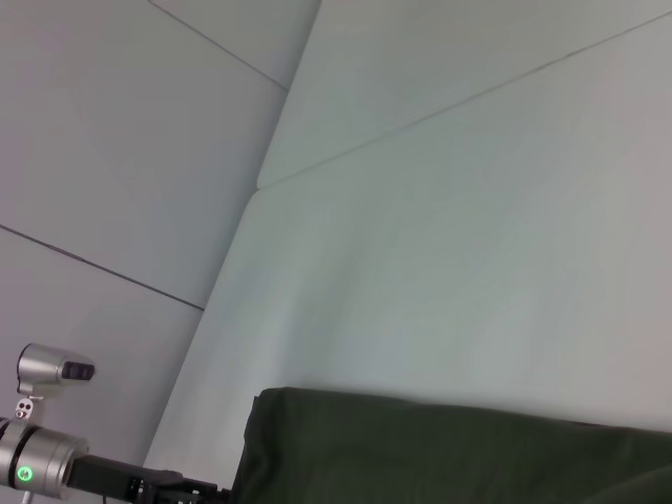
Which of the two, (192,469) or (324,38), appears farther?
(324,38)

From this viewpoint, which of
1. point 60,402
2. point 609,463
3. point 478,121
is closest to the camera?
point 609,463

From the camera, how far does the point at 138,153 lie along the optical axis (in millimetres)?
946

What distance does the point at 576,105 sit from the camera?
1.517 ft

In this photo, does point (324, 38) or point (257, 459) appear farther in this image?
point (324, 38)

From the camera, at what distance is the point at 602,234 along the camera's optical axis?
0.389 m

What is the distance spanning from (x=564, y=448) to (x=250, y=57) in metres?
0.877

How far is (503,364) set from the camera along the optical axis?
1.331 feet

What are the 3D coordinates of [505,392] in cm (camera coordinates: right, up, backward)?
(10.1, -8.5, -39.4)

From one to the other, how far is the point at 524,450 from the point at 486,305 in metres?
0.116

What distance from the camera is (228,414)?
2.391ft

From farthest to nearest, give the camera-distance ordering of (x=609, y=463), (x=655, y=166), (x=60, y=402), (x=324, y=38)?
(x=324, y=38) → (x=60, y=402) → (x=655, y=166) → (x=609, y=463)

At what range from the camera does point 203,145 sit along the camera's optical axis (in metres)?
1.000

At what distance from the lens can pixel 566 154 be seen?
44.8 cm

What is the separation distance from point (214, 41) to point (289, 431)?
699mm

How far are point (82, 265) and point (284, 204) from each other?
0.296 metres

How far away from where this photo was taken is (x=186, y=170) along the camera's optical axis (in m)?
0.982

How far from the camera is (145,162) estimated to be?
3.118 ft

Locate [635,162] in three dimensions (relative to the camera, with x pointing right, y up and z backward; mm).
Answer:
(180, 57, -394)

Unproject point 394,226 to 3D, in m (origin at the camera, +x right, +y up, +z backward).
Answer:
(0.049, 0.027, -0.599)

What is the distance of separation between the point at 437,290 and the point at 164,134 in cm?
61.9

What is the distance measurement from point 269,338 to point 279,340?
3.0 cm
